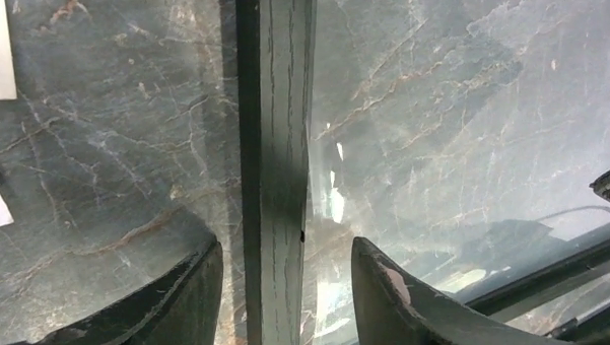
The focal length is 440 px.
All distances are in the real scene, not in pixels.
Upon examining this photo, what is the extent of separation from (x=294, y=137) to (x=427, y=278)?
12.8 cm

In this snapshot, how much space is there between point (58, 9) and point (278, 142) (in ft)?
0.211

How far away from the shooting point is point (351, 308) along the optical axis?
0.664ft

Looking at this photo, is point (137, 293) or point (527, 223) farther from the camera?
point (527, 223)

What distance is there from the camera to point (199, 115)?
12.6cm

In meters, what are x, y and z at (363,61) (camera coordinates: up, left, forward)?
(0.036, -0.019, 0.146)

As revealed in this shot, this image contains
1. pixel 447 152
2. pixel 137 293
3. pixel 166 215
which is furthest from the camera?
pixel 447 152

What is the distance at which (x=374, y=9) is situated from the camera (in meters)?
0.139

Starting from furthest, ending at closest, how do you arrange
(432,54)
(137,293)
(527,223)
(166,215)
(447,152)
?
1. (527,223)
2. (447,152)
3. (432,54)
4. (166,215)
5. (137,293)

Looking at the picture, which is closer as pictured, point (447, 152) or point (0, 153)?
point (0, 153)

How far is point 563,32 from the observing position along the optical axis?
0.622ft

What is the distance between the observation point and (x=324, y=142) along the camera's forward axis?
0.499 feet

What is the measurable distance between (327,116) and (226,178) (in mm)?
39

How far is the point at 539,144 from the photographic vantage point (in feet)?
0.717

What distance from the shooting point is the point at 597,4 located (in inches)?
7.58

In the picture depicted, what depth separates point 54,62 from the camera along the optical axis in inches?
4.01

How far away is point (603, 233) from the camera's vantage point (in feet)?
1.005

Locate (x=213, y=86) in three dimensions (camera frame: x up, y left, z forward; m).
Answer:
(0.024, 0.026, 0.124)

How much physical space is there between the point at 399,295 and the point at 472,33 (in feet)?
0.369

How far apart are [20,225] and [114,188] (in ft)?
0.084

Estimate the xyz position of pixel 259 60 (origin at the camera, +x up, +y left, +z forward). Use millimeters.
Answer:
(30, 12, 118)

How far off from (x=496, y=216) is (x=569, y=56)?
0.268ft

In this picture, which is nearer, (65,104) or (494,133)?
(65,104)
